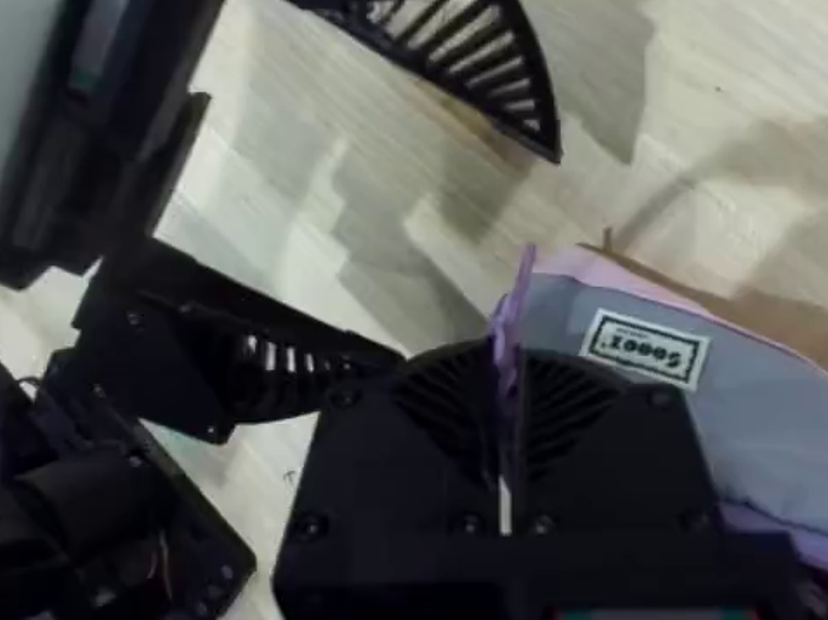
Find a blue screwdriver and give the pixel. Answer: No blue screwdriver visible
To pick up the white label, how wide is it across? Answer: Approx. 1.7 cm
